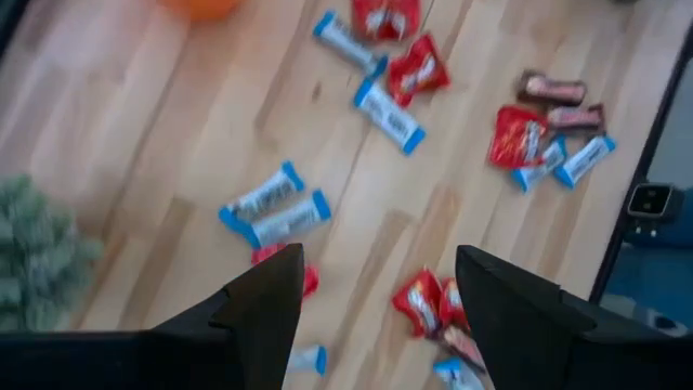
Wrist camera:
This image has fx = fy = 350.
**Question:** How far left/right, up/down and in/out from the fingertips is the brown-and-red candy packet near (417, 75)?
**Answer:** Right by 0.065m / up by 0.051m / forward by 0.324m.

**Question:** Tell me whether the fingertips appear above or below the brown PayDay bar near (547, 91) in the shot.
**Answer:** Below.

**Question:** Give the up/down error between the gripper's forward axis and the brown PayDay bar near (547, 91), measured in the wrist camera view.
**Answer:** Up by 0.033m.

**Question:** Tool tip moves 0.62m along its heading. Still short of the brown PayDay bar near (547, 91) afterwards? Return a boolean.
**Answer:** False

